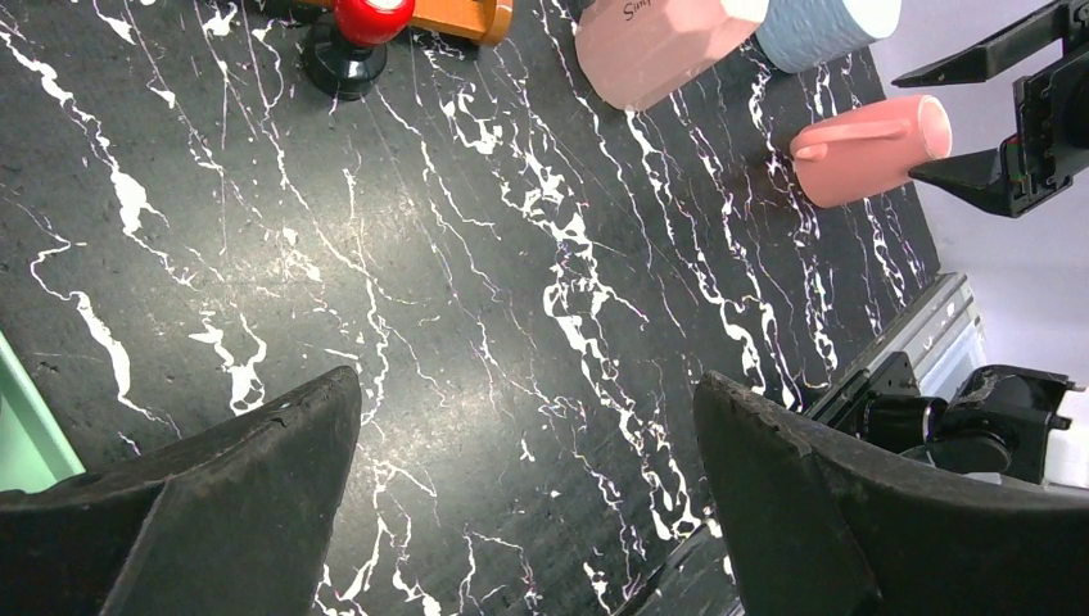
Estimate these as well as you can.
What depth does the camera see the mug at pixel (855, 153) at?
477 millimetres.
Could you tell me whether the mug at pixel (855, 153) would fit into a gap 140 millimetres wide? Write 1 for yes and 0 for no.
1
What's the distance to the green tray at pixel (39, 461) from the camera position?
220 millimetres.
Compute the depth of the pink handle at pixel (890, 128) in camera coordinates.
448 millimetres.
